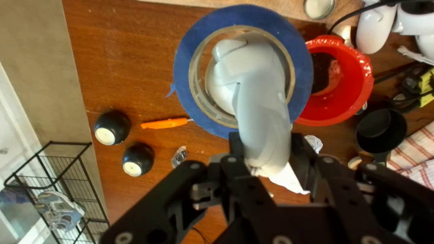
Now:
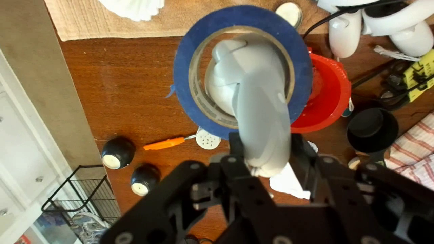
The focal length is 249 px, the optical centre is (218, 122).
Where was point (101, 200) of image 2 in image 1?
[71, 180]
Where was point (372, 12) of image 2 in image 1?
[408, 8]
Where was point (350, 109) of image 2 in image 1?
[363, 108]
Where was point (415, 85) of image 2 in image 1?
[429, 91]
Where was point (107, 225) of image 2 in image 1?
[77, 207]
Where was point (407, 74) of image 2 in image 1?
[424, 78]
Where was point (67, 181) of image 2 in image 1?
[36, 156]
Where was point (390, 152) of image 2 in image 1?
[390, 155]
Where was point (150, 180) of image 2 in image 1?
[143, 160]
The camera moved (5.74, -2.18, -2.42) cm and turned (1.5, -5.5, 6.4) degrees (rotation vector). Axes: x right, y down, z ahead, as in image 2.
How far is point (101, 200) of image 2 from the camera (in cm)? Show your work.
Match in image 1: (71, 180)
Lens distortion: small
With the camera's turn undone = (71, 180) rotated by (-1.5, 5.5, -6.4) degrees = (108, 198)
Disparity in x = 108 - 101 = 7 px, too small to triangulate
Depth by eye ~ 175.0 cm
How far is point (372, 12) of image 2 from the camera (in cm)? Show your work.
Match in image 1: (408, 8)
Lens distortion: small
With the camera's turn undone = (408, 8) rotated by (-1.5, 5.5, -6.4) degrees = (431, -16)
Disparity in x = 431 - 372 = 59 px
Pixels from centre = 431 - 218 = 213 px
Depth = (focal length * move right - pixels from centre * move ahead) / disparity = (249 * 5.74 - 213 * (-2.42)) / 59 = (1429.26 - (-515.46)) / 59 = 1944.72 / 59 = 33.0 cm
